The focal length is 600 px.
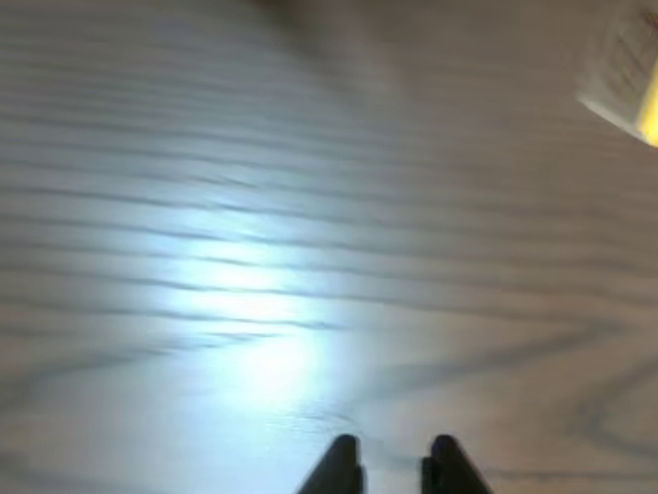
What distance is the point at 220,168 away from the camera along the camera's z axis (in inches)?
5.96

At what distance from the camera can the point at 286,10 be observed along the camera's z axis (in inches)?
5.33

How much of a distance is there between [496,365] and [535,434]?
4.2 cm

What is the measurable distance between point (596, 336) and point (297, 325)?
103 mm

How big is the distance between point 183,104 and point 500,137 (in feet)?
0.264

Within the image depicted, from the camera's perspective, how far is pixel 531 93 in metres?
0.152

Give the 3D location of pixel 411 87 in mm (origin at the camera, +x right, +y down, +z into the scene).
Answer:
(21, -39, 147)

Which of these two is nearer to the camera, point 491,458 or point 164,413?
point 164,413

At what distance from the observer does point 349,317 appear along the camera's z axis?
179 millimetres

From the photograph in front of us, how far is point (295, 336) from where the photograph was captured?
0.179m

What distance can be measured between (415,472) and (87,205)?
0.478 ft

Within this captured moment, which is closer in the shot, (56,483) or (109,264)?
(109,264)

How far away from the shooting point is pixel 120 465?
0.637 feet

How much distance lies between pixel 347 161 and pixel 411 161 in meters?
0.017

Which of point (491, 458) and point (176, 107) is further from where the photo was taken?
point (491, 458)

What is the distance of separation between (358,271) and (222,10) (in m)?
0.077

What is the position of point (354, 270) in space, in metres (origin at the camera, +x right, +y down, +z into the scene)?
(0.008, 0.007, 0.171)

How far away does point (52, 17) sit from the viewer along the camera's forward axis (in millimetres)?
131

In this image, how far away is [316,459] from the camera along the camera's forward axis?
206 millimetres

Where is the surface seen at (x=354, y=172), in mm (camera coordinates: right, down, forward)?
(7, -19, 157)

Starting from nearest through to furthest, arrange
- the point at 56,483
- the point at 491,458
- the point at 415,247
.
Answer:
the point at 415,247 → the point at 56,483 → the point at 491,458

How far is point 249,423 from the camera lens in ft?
0.635

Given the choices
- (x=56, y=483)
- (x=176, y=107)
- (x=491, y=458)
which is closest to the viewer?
(x=176, y=107)
